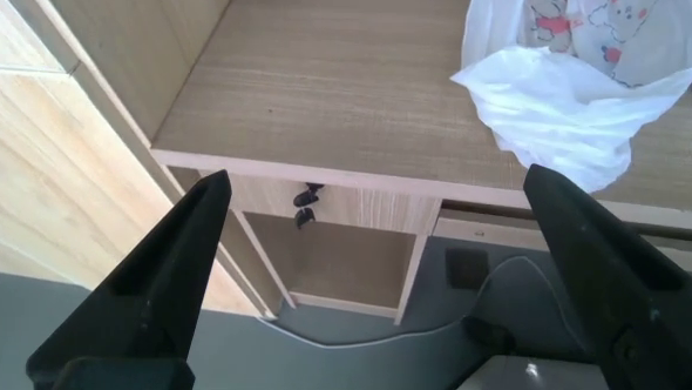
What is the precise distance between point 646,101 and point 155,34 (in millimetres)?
449

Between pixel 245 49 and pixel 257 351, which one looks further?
pixel 257 351

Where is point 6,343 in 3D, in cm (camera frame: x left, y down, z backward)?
(86.6, 37.9, -95.2)

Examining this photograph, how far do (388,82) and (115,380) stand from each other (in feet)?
1.372

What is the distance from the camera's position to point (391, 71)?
1.471 feet

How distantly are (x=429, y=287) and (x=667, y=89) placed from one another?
76.5cm

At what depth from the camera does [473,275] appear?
1.009 meters

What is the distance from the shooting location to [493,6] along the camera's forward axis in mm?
382

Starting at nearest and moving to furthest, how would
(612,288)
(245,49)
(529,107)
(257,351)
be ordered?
(612,288) → (529,107) → (245,49) → (257,351)

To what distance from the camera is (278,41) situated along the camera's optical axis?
483 millimetres

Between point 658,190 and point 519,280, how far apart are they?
0.712m

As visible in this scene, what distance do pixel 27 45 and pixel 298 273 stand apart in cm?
71.2

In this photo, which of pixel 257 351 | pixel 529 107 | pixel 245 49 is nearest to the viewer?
pixel 529 107

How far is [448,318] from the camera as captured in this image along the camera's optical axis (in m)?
0.961

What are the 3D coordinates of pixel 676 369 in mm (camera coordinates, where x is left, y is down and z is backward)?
(-61, 32, -71)

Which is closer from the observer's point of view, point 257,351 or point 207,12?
point 207,12

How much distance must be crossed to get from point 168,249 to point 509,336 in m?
1.007

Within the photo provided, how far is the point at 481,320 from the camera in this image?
0.957m

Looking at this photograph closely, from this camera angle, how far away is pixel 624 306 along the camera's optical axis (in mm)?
83

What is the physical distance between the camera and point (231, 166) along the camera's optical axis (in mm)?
402

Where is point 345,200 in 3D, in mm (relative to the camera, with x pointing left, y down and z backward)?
(1, 6, -446)

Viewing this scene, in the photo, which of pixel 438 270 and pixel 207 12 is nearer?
pixel 207 12

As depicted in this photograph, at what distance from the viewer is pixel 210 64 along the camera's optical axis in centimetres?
46.6
